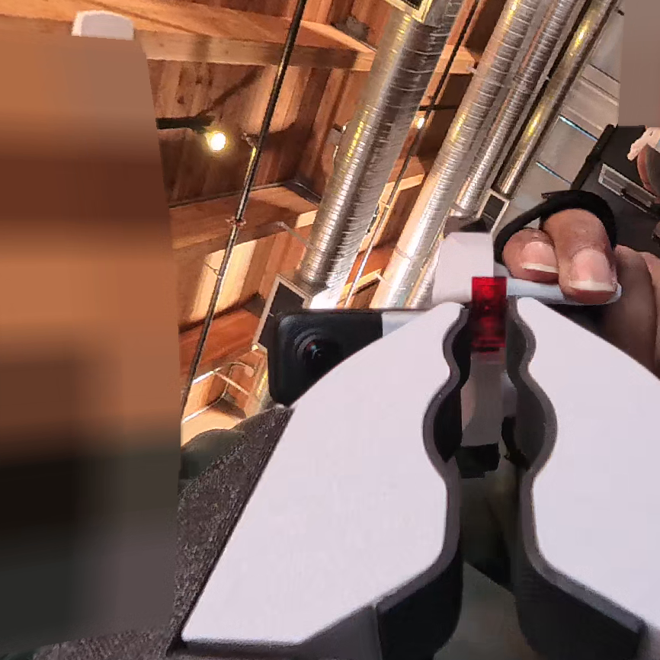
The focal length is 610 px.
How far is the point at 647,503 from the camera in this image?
0.070 metres

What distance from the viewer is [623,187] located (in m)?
2.684

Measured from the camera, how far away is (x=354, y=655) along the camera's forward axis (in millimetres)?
66

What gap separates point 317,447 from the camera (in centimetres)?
9.1

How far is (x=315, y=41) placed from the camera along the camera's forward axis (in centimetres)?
384.2
